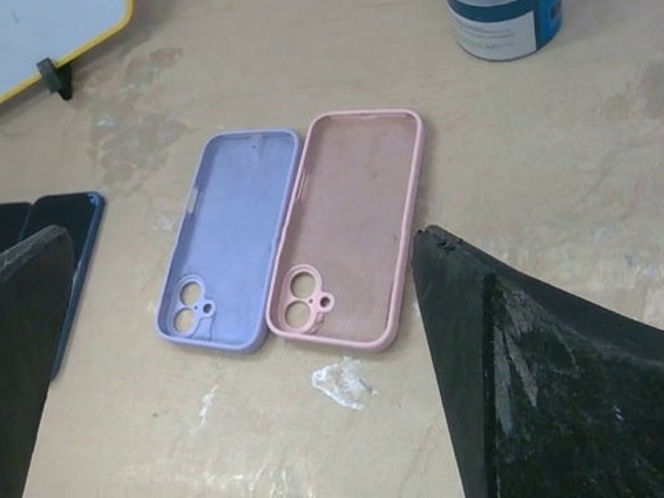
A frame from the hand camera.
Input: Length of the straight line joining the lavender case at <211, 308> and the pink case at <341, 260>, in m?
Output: approx. 0.087m
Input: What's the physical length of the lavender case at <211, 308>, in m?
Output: approx. 0.152m
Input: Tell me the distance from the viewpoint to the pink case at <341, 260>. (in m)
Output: approx. 0.354m
